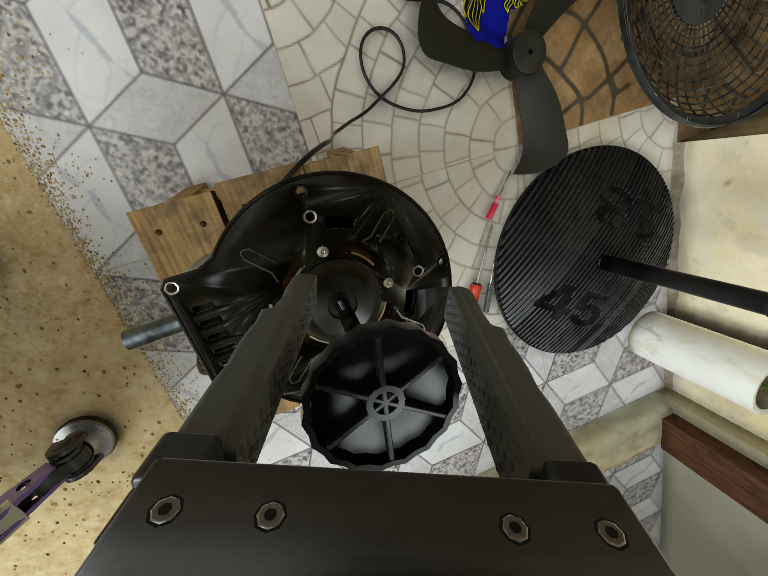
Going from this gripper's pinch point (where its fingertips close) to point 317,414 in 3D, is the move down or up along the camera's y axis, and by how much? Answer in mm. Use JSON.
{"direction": "down", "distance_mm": 34}

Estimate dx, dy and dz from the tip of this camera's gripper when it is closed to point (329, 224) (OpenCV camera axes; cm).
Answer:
(-3.2, -4.2, 3.9)

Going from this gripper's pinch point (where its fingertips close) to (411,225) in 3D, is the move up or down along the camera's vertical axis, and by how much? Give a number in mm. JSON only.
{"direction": "up", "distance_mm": 39}

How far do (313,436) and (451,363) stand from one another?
4.6cm

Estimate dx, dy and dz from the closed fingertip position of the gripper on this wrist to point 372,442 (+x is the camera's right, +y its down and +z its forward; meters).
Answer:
(-0.003, 0.046, -0.057)

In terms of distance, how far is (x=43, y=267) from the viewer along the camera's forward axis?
1.753ft

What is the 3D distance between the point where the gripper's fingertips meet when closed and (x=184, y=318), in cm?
10.1

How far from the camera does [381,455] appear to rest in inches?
4.39

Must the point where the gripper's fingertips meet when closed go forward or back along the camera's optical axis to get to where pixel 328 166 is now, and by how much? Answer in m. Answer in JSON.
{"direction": "forward", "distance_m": 0.160}

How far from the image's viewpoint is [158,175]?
1.768 ft

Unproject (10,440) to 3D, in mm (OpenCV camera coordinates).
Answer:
(-650, 266, 595)

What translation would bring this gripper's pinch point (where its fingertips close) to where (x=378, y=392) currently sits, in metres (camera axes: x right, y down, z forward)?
(-0.001, 0.027, -0.068)

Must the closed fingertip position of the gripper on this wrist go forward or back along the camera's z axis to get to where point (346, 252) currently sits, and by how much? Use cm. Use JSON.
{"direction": "forward", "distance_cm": 2.0}

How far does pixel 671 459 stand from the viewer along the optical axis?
1.104m

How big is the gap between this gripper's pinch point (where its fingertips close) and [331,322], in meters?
0.035

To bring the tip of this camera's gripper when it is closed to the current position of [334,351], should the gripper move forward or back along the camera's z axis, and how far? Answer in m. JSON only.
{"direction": "back", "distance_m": 0.076}

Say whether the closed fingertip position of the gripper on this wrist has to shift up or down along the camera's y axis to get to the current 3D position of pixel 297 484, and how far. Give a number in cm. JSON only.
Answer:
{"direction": "down", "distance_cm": 2.8}

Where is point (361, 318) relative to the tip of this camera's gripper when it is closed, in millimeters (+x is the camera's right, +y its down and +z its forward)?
(-11, 13, 19)

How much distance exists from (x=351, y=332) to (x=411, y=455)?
0.047m
